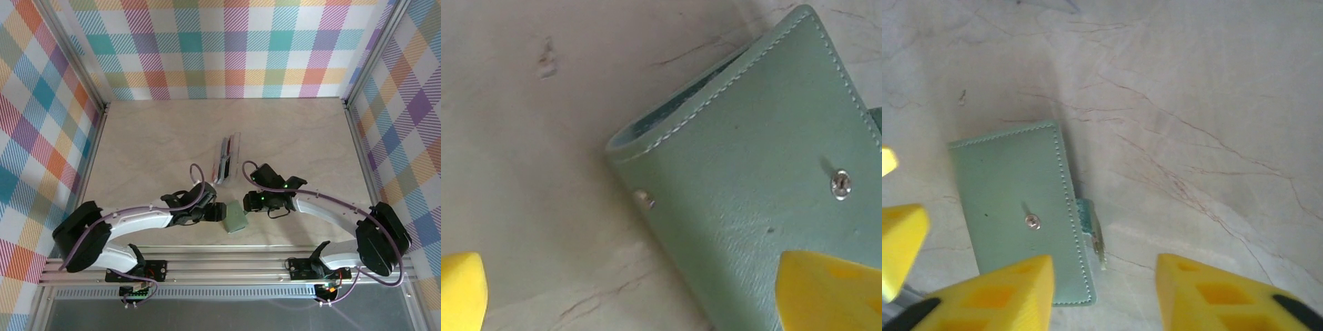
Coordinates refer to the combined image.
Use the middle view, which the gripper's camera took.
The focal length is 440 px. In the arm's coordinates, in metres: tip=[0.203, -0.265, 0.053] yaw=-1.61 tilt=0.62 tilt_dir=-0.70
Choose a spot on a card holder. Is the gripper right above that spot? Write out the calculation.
Card holder: pixel (766, 175)
Going straight down, the gripper lands at: (579, 235)
Error right in the picture ~ 0.047 m
Error up in the picture ~ 0.017 m
Picture right, in the arm's axes = (cos(yaw), sin(yaw)) = (cos(-1.61), sin(-1.61)) = (-0.039, -0.999)
Picture up, in the arm's axes = (-sin(yaw), cos(yaw)) = (0.999, -0.039)
Move = error right * picture right + error up * picture up = 0.047 * (-0.039, -0.999) + 0.017 * (0.999, -0.039) = (0.015, -0.048) m
Goal = tip + move = (0.203, -0.265) + (0.015, -0.048) = (0.218, -0.313) m
Length of the move = sqrt(0.015**2 + (-0.048)**2) = 0.050 m
Lined up (within 0.02 m)? 0.050 >= 0.02, so no
